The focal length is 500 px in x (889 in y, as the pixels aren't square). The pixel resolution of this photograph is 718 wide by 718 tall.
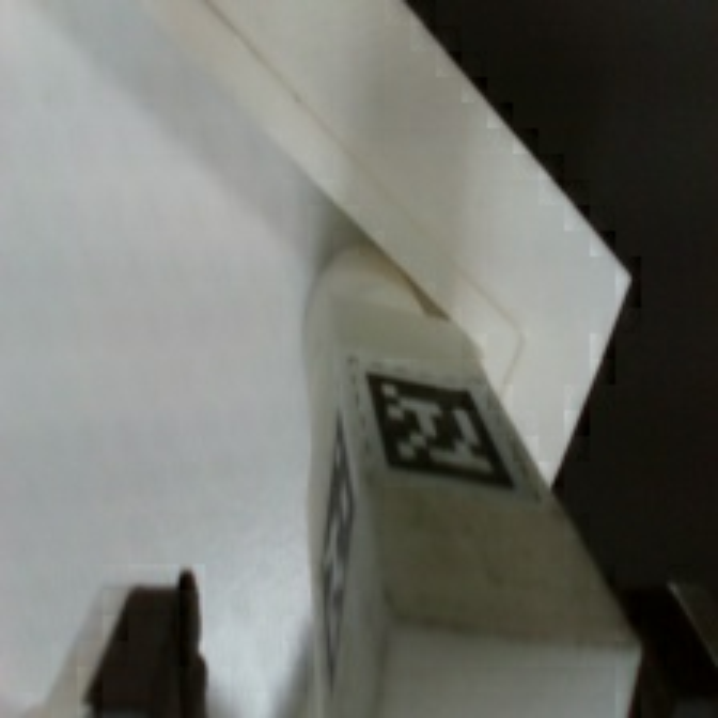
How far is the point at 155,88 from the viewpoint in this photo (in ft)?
0.414

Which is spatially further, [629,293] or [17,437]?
[629,293]

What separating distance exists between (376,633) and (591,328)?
0.092 metres

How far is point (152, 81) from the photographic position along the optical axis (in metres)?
0.126

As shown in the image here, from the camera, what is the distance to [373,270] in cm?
13.0

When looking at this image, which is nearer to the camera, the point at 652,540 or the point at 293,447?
the point at 293,447

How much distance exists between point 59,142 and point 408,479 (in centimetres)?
10.4

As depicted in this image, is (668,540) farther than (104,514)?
Yes

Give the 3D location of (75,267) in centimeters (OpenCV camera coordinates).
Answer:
(-7.5, -1.2, 13.2)

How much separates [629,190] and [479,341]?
6.3cm

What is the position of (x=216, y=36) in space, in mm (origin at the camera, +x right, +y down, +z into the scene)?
(-30, -36, 102)

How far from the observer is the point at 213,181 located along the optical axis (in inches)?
5.21

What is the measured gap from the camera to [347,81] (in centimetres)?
10.7

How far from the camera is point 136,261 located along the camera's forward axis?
133 millimetres

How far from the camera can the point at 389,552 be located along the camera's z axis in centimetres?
6.4

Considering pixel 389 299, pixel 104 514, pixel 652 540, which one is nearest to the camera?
pixel 389 299

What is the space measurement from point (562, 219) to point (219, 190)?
0.086m

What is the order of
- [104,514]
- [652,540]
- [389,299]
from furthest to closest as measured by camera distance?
[652,540] → [104,514] → [389,299]

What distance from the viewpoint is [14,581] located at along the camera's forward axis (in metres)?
0.145

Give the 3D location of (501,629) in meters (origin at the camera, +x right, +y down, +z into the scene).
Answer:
(0.016, 0.018, 0.060)

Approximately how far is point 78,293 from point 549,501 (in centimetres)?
11.9

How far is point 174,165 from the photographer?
0.130 meters

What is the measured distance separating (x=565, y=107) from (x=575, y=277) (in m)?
0.035
